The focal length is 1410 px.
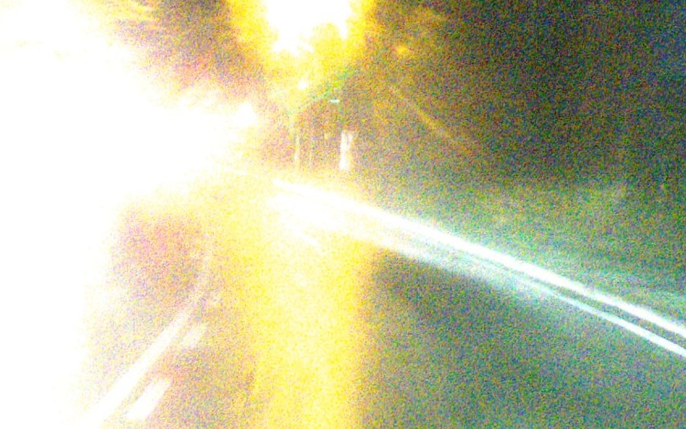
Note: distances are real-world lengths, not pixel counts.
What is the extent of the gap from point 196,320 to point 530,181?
13433 mm

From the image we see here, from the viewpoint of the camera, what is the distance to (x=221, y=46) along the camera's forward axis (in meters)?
71.1

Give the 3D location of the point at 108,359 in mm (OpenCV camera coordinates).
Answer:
(-1747, 1030, 10729)

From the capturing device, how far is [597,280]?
1582cm

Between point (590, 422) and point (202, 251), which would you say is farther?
point (202, 251)

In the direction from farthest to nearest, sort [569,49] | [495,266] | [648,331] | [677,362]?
[569,49] → [495,266] → [648,331] → [677,362]

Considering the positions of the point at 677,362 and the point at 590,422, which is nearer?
the point at 590,422

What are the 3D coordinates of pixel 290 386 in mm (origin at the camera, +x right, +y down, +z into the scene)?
(-344, 1072, 9338)

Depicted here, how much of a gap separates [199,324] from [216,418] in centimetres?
456

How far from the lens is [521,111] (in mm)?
28910

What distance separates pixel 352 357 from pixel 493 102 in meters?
20.1

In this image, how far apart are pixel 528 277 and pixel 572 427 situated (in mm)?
9299

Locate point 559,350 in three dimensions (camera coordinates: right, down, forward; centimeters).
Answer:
(172, 104, 1119)

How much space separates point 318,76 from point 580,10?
149ft

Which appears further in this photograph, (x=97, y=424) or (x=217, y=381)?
(x=217, y=381)

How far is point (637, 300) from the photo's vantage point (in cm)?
1415

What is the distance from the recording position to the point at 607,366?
10.3 metres

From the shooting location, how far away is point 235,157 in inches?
2812

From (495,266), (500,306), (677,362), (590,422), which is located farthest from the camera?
(495,266)

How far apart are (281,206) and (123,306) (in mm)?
57433

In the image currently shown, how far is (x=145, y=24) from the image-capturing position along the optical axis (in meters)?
56.3

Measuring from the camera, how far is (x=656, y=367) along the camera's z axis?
10301 mm

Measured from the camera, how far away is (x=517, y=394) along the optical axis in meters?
9.03
